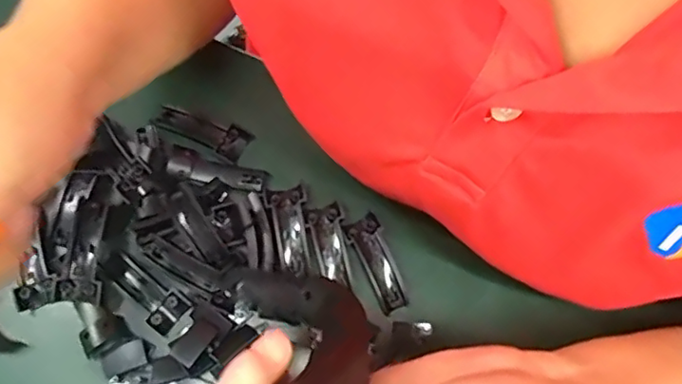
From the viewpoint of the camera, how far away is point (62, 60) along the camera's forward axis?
0.744 feet

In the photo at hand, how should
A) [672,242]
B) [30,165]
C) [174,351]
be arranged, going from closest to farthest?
[30,165]
[672,242]
[174,351]

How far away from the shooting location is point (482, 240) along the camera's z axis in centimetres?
26.9

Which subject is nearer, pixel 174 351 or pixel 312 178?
pixel 174 351

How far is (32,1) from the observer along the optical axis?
0.837 feet

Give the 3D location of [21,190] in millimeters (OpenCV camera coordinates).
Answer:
(-108, 0, 200)

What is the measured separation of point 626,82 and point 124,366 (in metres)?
0.291

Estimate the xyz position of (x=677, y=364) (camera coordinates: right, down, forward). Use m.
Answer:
(0.147, 0.075, 0.259)

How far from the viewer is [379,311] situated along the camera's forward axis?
14.00 inches

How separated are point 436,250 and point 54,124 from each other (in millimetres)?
234

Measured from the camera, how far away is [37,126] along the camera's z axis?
0.207m

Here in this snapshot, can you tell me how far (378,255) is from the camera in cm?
36.1

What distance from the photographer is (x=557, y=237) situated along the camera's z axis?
245 millimetres

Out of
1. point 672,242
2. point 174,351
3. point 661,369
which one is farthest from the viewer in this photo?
point 174,351

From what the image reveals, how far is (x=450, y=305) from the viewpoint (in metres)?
0.361

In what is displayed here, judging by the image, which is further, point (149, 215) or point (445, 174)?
point (149, 215)

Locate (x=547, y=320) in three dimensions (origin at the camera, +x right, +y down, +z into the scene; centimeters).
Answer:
(12.3, 7.7, 35.4)

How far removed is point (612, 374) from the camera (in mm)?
229

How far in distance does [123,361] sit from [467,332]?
0.656ft

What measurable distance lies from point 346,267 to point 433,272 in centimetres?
5.5

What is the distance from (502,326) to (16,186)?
27.0cm

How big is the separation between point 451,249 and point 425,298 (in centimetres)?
3.7

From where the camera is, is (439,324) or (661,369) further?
(439,324)
